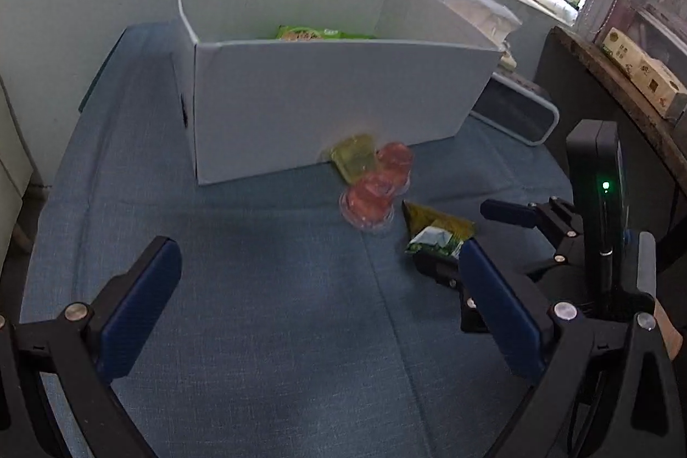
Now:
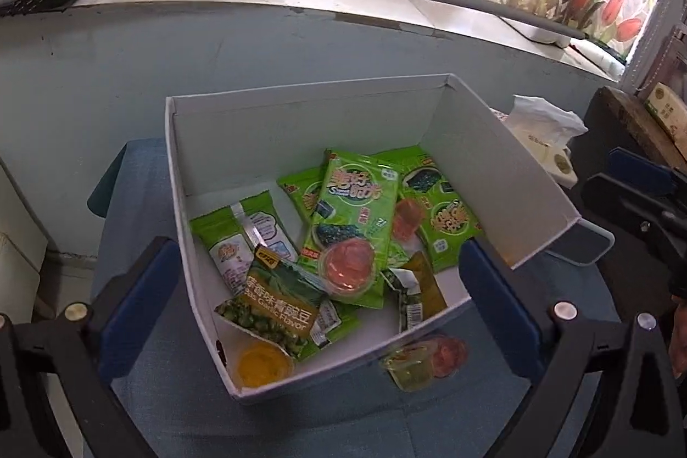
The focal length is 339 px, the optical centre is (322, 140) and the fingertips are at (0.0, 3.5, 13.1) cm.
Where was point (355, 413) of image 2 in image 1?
[305, 203]
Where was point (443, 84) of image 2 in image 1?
out of view
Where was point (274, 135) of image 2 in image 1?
out of view
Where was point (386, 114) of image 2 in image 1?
out of view
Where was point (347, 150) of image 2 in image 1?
[303, 23]
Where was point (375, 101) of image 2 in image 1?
out of view
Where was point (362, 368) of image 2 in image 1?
[313, 166]
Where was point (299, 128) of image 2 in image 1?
out of view
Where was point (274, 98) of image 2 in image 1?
out of view
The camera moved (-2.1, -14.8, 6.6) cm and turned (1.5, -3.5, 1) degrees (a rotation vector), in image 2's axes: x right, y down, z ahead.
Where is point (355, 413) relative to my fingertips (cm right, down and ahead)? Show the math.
Same point in image 1: (305, 203)
Lens distortion: too large to triangulate
Depth ≈ 19.1 cm
Right of the camera ≈ 2.4 cm
Down from the camera ≈ 20.3 cm
From the fingertips = (right, down, depth) - fingertips = (2.4, 20.3, 19.1) - (0.0, 3.5, 13.1) = (2.4, 16.8, 6.0) cm
Between the fingers? no
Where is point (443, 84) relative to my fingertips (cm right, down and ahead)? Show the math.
Same point in image 1: out of view, so can't triangulate
Depth ≈ 34.6 cm
Right of the camera ≈ 13.1 cm
Down from the camera ≈ -6.1 cm
From the fingertips = (right, down, depth) - fingertips = (13.1, -6.1, 34.6) - (0.0, 3.5, 13.1) = (13.1, -9.6, 21.5) cm
Between the fingers? no
